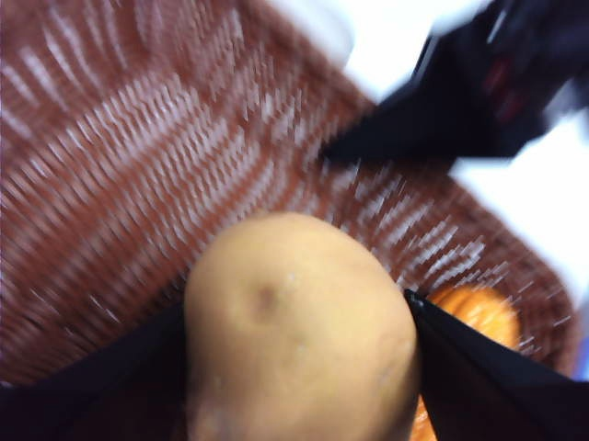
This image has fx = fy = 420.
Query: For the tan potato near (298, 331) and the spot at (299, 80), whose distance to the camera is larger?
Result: the spot at (299, 80)
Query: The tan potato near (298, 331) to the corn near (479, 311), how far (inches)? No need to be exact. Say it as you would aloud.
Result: seven inches
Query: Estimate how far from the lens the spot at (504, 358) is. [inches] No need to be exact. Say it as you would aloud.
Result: three inches
